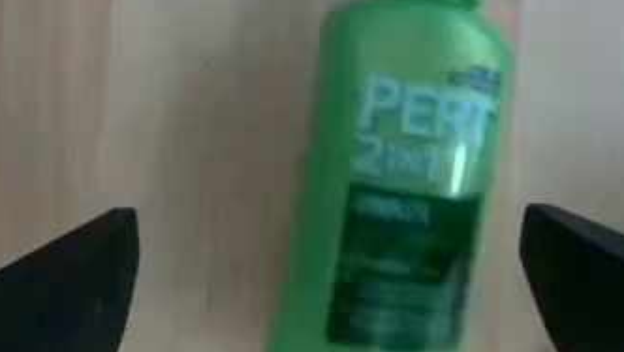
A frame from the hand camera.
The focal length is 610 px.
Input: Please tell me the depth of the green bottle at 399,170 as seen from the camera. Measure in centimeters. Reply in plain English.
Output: The green bottle at 399,170 lies at roughly 10.7 centimeters from the camera.
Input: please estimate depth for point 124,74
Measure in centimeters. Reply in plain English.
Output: The estimated depth of point 124,74 from the camera is 12.7 centimeters.
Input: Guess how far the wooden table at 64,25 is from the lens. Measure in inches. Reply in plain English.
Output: The estimated depth of the wooden table at 64,25 from the camera is 4.9 inches.
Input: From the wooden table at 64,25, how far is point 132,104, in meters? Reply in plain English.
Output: A straight line from the wooden table at 64,25 to point 132,104 would be 0.022 meters long.
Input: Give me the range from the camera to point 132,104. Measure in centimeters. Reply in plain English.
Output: Point 132,104 lies at roughly 12.7 centimeters from the camera.
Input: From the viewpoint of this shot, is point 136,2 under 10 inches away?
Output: Yes
